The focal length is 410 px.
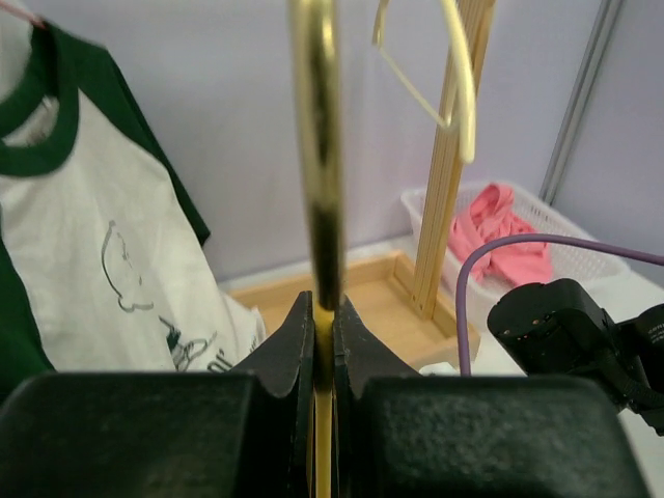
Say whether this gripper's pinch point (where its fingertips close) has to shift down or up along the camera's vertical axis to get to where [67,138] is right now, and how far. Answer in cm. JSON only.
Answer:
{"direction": "up", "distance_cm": 12.0}

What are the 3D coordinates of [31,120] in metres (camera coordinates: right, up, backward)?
(-0.245, 0.107, -0.325)

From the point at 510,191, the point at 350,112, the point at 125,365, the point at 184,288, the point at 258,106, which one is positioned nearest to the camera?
the point at 125,365

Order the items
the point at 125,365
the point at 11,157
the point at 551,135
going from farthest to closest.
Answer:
the point at 551,135, the point at 125,365, the point at 11,157

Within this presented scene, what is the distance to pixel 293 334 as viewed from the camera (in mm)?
104

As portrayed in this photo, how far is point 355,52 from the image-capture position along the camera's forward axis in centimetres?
62.9

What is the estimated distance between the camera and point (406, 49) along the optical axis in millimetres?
661

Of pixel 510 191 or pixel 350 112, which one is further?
pixel 510 191

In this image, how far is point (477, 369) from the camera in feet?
1.924

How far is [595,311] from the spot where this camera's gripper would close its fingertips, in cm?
23.3

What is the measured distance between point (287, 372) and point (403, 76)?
2.230ft

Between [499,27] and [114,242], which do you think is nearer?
[114,242]

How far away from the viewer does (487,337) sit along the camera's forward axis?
25.10 inches

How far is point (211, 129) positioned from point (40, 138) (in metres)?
0.296

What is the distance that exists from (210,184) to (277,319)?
0.244 m

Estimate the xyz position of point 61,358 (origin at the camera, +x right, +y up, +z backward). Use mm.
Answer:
(-192, -75, -283)

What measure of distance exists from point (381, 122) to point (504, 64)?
27.2 centimetres

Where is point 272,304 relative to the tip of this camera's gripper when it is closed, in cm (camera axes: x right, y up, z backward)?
(-10.1, -6.8, -53.2)

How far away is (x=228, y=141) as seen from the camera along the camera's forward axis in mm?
621

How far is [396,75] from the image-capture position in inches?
26.64

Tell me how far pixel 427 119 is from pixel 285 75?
0.290 m

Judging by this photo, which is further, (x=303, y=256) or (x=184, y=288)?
(x=303, y=256)

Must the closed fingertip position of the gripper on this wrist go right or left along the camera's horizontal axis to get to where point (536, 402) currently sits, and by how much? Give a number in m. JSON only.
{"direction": "right", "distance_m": 0.019}

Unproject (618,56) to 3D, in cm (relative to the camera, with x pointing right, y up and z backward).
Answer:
(55.9, 38.5, -78.5)

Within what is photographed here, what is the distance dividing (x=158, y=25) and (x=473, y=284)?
21.50 inches

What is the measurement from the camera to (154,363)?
1.272 ft

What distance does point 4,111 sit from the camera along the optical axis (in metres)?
0.300
